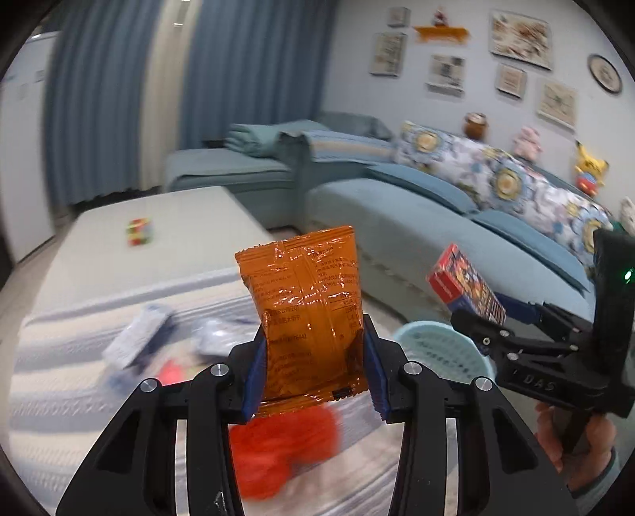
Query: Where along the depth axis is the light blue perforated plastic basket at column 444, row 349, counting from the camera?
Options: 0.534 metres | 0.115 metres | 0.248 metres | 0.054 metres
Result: 0.534 metres
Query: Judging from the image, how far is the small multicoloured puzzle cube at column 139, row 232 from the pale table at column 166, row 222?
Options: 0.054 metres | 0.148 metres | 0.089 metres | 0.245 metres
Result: 0.148 metres
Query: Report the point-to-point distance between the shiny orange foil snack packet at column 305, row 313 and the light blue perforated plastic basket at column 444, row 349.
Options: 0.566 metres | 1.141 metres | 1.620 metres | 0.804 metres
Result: 0.566 metres
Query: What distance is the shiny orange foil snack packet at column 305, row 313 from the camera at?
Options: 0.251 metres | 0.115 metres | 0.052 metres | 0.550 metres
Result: 0.115 metres
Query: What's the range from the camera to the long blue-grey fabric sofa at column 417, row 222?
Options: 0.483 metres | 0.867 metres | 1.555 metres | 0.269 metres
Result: 0.867 metres
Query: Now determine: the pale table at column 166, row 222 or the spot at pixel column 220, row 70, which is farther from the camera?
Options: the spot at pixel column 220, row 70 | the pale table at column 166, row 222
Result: the spot at pixel column 220, row 70
